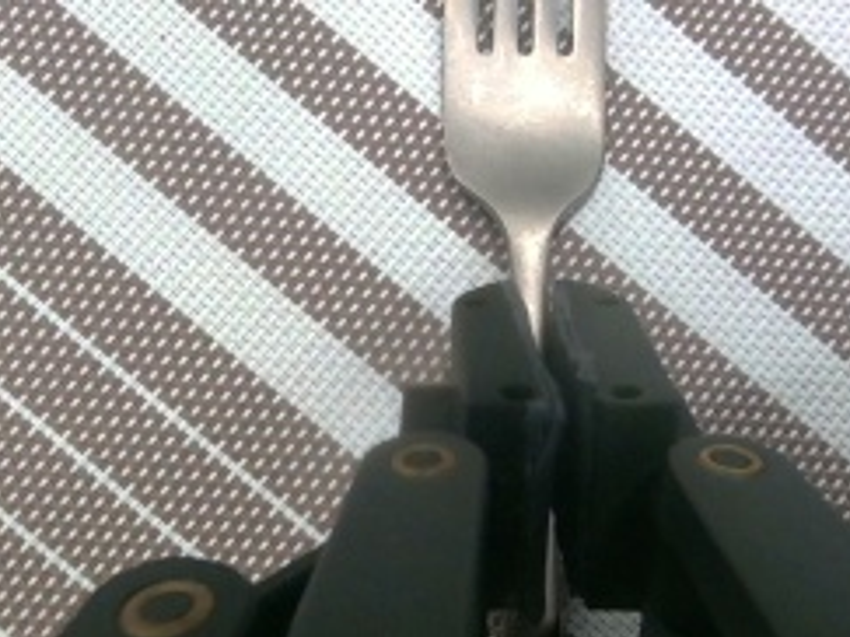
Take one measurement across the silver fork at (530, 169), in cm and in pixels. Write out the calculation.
Actual size ≈ 2.1 cm
Opposite edges: (452, 169), (599, 169)
Apparent size = 599 - 452 = 147 px
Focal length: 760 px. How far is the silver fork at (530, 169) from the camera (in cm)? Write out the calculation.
Distance from the camera = focal length · actual size / apparent size = 760 · 2.1 / 147 = 10.9 cm
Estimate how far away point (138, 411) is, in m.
0.11
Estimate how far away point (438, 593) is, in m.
0.06
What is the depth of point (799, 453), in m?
0.11
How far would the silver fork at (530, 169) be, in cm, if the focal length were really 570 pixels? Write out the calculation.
Distance from the camera = focal length · actual size / apparent size = 570 · 2.1 / 147 = 8.1 cm
